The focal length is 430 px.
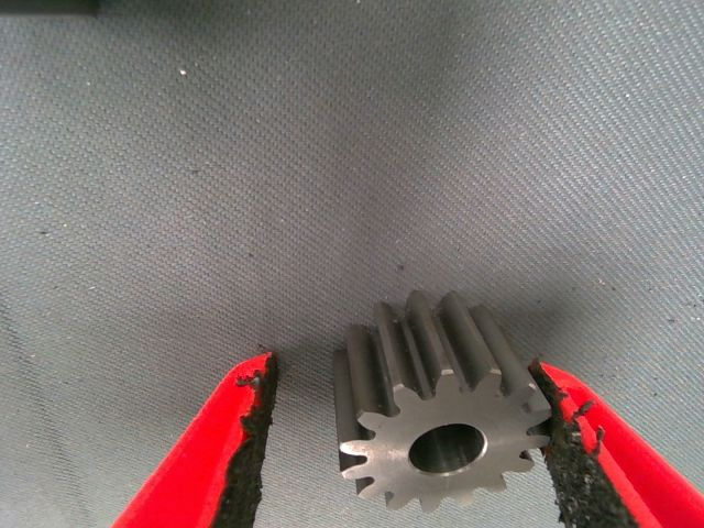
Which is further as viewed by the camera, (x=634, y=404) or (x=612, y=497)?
(x=634, y=404)

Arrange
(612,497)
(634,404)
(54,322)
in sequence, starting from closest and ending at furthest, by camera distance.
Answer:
(612,497) < (54,322) < (634,404)

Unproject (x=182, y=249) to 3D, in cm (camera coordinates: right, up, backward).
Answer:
(-3.5, 0.4, -8.4)

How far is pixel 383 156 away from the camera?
7.9cm

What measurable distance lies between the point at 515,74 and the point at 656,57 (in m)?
0.03

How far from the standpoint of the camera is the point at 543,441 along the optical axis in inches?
3.20

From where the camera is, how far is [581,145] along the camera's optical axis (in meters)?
0.08

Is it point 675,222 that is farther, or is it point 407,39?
point 675,222

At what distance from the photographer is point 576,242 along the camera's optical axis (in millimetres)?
94

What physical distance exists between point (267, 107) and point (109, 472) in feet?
0.35

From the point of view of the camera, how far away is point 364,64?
7.1cm

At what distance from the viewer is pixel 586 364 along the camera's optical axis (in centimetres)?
11.5

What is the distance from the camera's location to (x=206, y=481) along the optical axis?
6.2 cm

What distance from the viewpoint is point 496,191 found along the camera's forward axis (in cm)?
8.6

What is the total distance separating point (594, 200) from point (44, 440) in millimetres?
142

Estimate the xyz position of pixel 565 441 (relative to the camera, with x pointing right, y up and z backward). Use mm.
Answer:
(37, -31, -76)

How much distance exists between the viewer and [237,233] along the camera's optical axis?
0.275 ft

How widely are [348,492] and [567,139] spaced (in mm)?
116

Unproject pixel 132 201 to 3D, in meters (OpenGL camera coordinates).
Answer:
(-0.042, 0.012, -0.078)

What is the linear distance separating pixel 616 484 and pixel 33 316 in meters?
0.11

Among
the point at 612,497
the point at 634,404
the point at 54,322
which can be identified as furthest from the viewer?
the point at 634,404

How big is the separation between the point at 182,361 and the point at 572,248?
0.301 ft

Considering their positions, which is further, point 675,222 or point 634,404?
point 634,404
